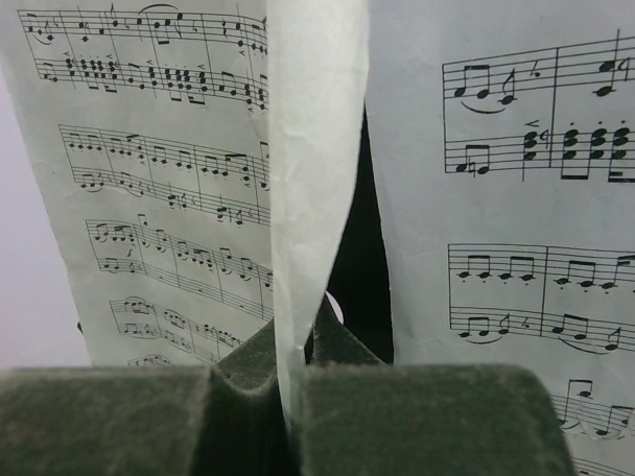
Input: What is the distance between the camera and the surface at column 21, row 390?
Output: ~33 millimetres
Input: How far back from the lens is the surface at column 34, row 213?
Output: ~566 millimetres
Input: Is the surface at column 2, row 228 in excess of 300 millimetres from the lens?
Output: yes
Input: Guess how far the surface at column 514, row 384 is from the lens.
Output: ~33 millimetres
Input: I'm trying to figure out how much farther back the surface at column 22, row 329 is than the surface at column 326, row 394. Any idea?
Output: ~542 millimetres
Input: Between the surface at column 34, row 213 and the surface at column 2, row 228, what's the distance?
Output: ~41 millimetres
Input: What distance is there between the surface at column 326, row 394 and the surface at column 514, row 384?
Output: ~16 millimetres
